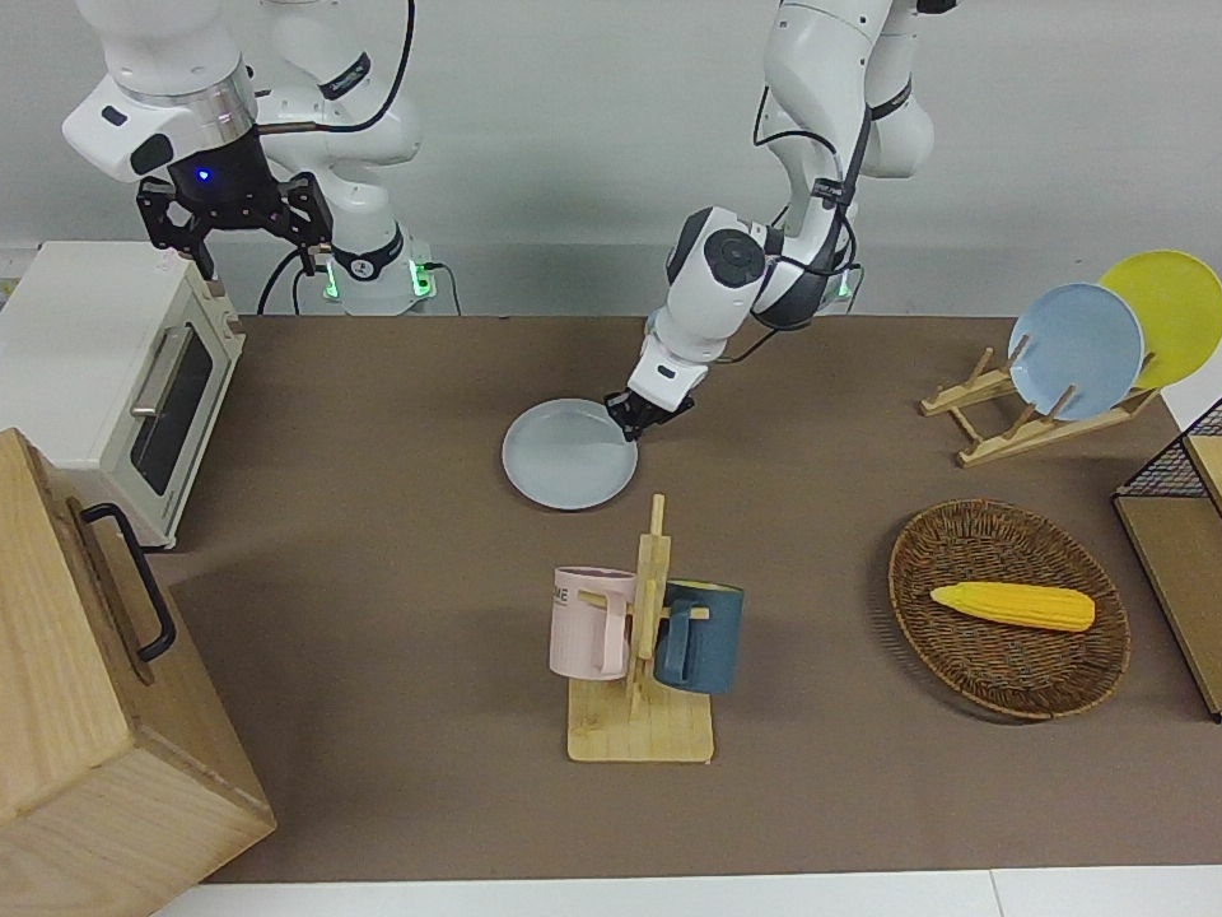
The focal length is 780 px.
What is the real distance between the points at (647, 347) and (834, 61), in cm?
35.3
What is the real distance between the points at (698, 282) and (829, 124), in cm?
23.0
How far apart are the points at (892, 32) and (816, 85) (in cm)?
27.6
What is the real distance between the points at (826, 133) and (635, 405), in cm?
38.4
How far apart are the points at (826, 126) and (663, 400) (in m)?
0.34
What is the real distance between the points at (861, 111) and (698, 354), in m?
0.31
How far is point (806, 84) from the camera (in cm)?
82.2
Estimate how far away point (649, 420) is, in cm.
105.5
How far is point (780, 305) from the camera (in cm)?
89.6
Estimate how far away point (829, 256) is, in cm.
88.8
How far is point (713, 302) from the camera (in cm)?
81.7
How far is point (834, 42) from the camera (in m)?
0.80
